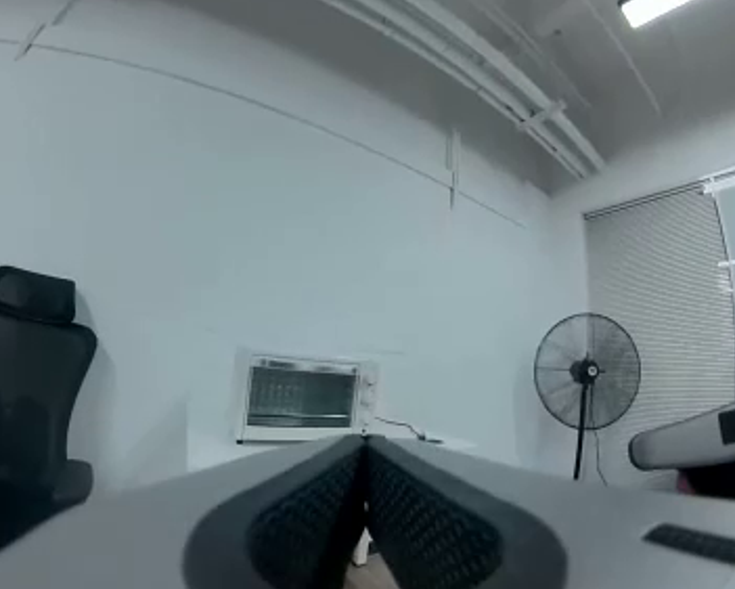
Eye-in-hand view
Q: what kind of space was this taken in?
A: It's an indoor room with plain white walls and exposed pipes along the ceiling.
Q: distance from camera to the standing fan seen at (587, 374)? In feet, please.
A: 6.1
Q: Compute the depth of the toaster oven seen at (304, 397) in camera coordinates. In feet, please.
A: 2.8
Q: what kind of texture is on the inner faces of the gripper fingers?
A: They have a raised, repeating grid-like texture.
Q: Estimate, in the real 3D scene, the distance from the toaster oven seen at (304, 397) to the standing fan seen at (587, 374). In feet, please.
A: 6.3
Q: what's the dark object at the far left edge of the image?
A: It's a black office chair with a headrest.
